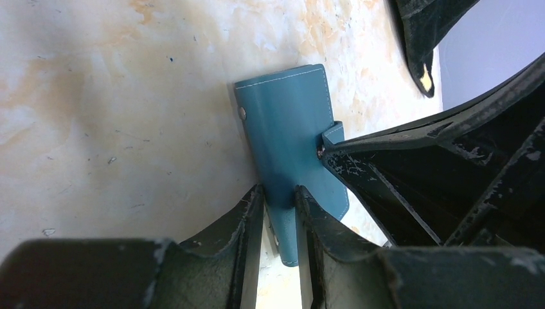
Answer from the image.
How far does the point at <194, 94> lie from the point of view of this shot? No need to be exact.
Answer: 5 in from the camera.
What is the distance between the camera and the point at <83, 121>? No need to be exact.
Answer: Its depth is about 4 in.
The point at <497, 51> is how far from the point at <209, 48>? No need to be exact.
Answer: That's roughly 23 in.
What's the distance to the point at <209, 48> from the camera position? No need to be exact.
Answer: Estimated at 5 in.
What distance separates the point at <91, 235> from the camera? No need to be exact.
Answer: The point at <91, 235> sits about 4 in away.
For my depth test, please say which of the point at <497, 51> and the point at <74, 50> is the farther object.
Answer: Farther: the point at <497, 51>
